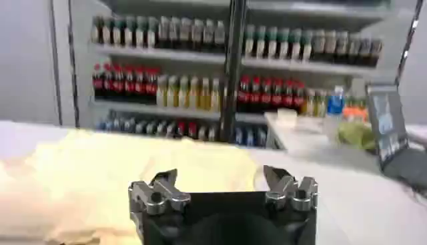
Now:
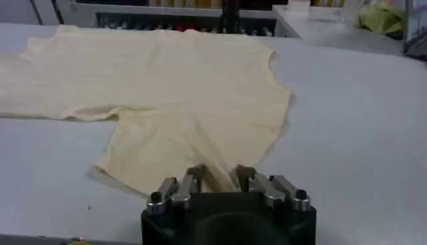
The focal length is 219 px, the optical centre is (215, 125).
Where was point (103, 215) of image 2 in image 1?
out of view
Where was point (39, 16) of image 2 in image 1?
[60, 108]
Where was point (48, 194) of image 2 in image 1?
out of view
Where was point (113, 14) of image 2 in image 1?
[124, 112]
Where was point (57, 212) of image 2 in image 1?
out of view
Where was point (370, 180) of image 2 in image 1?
out of view
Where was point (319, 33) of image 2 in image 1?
[304, 146]
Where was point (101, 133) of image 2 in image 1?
out of view
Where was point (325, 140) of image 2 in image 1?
out of view
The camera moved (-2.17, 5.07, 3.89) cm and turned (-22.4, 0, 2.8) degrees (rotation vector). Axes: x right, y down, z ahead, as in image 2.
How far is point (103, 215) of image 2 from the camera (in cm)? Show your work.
Match in image 1: out of view, so can't triangulate
Depth ≈ 19.7 cm
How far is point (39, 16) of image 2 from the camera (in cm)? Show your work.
Match in image 1: (60, 108)
Lens distortion: small
Without the rotation = (60, 108) rotated by (22.4, 0, -2.8) degrees = (40, 23)
Shift in y = 23 − 16 = 7 px, too small to triangulate
Depth ≈ 185.8 cm
